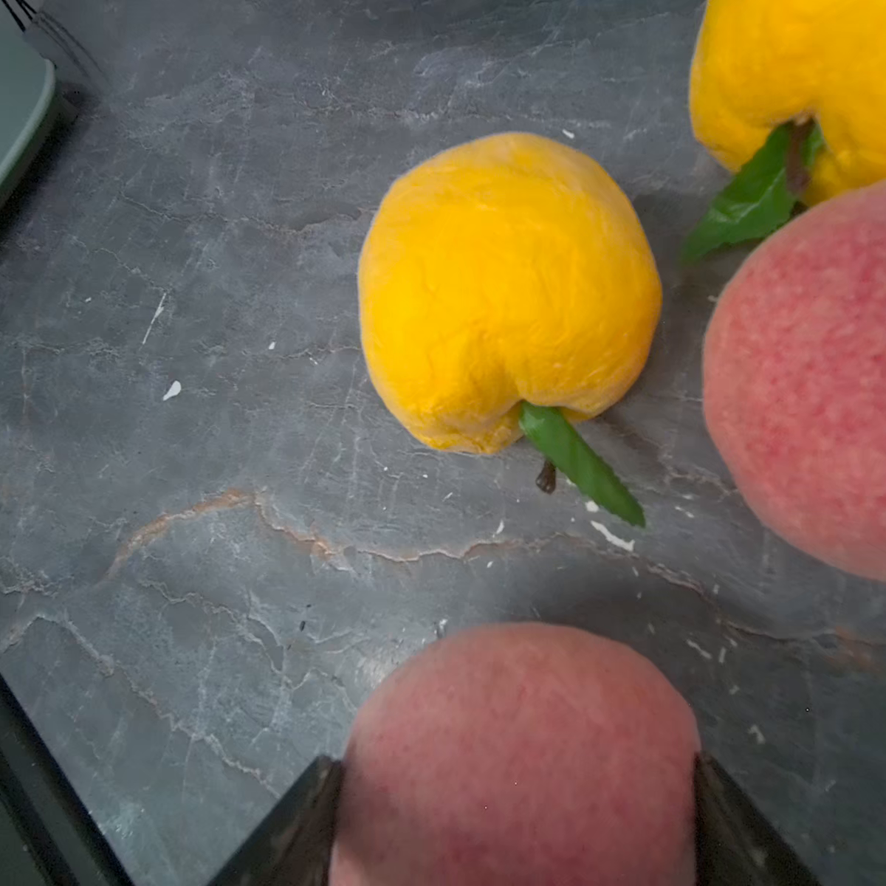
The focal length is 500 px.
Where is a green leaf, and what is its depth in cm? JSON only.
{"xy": [581, 467], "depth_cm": 12.4}
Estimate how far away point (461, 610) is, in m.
0.155
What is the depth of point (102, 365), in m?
0.247
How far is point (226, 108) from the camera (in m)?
0.268
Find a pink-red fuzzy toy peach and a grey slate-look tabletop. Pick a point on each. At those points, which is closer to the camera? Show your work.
Pink-red fuzzy toy peach: at (522, 747), depth ≈ 7.5 cm
Grey slate-look tabletop: at (140, 535), depth ≈ 20.9 cm
Comparison: 7.5 < 20.9
Closer to the camera: pink-red fuzzy toy peach
